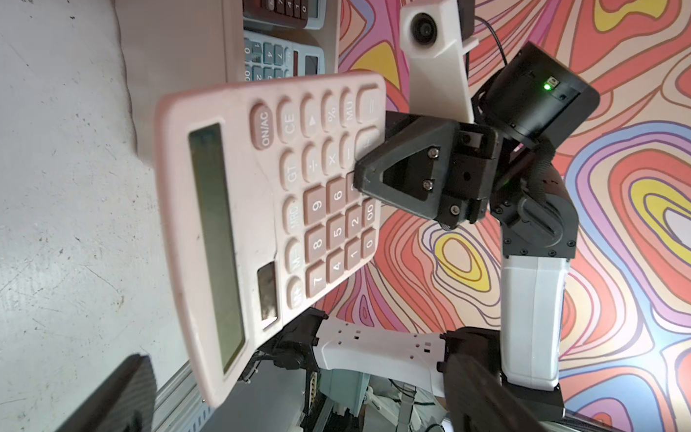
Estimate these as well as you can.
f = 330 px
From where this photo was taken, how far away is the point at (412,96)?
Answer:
About 0.262 m
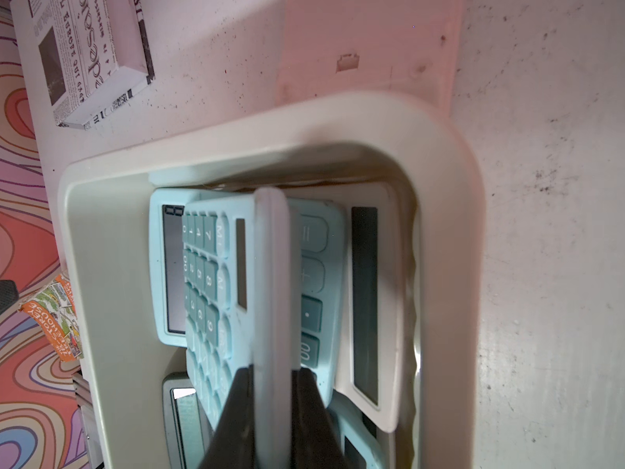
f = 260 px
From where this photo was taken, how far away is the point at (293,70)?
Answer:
About 0.200 m
